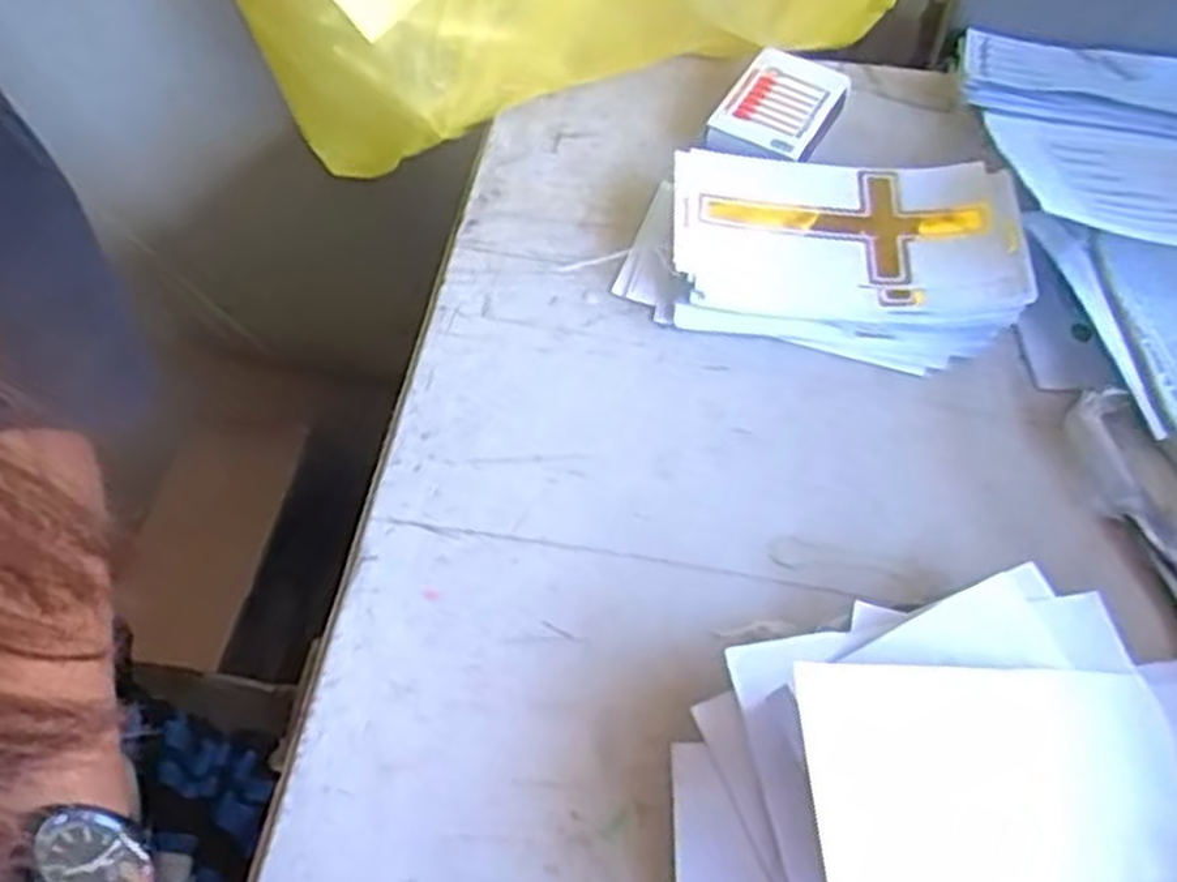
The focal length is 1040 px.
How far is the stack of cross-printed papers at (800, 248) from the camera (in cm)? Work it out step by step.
Endpoints: (618, 272), (1037, 293)
Real span ≈ 14.1 cm
Span in pixels = √((1037 - 618)² + (293 - 272)²) = 420 px
Depth = focal length × real span / span in pixels = 1040 × 14.1 / 420 = 34.9 cm
